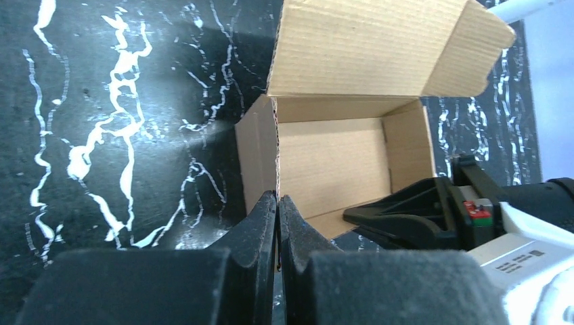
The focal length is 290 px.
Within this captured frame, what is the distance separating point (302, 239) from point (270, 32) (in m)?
0.220

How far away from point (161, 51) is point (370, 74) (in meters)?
0.152

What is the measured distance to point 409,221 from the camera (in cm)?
18.0

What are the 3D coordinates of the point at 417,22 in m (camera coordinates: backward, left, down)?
(-0.198, -0.092, -0.097)

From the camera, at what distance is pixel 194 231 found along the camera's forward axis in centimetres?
21.4

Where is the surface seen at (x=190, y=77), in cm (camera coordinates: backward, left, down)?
(-21.8, 6.8, -6.6)

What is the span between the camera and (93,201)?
18.2 cm

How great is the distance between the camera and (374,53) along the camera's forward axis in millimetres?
200

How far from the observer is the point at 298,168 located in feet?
0.865

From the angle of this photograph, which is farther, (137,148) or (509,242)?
(137,148)

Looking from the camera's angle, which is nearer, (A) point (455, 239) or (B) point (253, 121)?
(A) point (455, 239)

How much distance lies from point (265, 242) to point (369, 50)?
6.39 inches

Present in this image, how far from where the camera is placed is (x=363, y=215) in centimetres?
23.0

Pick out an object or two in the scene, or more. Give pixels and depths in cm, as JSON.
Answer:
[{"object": "paper box", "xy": [332, 166], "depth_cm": 28.4}]

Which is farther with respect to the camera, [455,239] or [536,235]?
[455,239]

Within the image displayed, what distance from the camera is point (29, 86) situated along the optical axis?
0.550 feet

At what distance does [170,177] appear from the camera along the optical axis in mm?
207

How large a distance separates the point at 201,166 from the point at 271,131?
7.5cm
